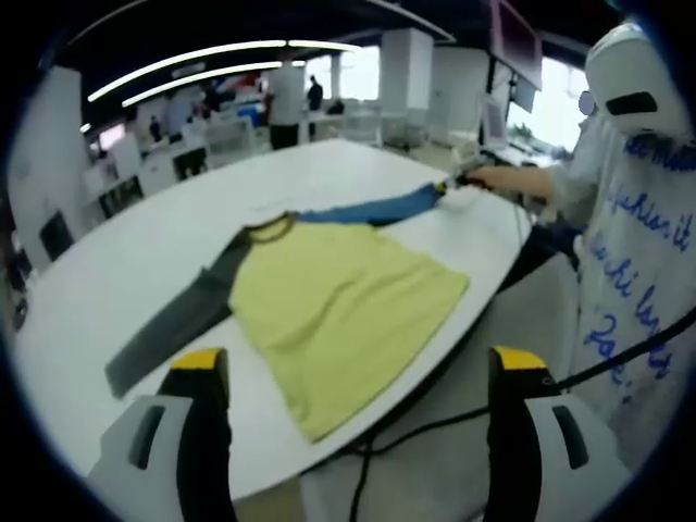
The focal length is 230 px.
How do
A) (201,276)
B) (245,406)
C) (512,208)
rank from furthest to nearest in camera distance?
(512,208) → (201,276) → (245,406)

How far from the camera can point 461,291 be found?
38.7 centimetres

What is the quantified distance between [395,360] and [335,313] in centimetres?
11.6

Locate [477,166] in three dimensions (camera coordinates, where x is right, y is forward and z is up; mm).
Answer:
(306, 502, 227)

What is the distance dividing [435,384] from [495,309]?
17.2cm

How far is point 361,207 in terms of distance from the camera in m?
0.611

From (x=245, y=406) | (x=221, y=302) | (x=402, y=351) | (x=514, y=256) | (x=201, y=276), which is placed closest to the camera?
(x=245, y=406)

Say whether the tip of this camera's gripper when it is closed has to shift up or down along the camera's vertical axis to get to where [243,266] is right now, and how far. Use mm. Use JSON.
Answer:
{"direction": "up", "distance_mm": 29}

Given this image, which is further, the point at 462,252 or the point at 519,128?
the point at 519,128

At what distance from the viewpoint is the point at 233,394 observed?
9.23 inches

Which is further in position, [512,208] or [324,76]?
[324,76]

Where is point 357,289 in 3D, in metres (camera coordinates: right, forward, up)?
(-0.001, 0.389, -0.057)

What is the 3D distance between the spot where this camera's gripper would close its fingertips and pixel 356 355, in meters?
0.192

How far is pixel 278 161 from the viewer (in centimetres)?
95.3

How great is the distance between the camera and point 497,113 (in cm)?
78.4

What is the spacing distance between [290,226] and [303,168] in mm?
451

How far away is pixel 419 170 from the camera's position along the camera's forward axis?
891 millimetres

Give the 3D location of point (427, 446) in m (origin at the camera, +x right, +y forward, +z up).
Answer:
(0.086, 0.201, -0.232)

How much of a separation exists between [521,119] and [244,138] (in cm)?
369.8

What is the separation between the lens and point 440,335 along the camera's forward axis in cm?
32.3

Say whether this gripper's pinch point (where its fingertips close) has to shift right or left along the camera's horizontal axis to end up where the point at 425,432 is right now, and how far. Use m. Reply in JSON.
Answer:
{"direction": "right", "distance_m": 0.088}

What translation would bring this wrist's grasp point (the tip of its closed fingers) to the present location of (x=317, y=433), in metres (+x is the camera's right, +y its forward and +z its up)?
(-0.044, 0.082, -0.154)

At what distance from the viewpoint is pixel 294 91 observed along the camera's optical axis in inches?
63.80

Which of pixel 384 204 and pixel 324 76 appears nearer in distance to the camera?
pixel 384 204

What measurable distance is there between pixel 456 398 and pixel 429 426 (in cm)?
5.7

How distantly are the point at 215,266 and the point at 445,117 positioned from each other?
5.002m

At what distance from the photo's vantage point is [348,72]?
4.251 metres
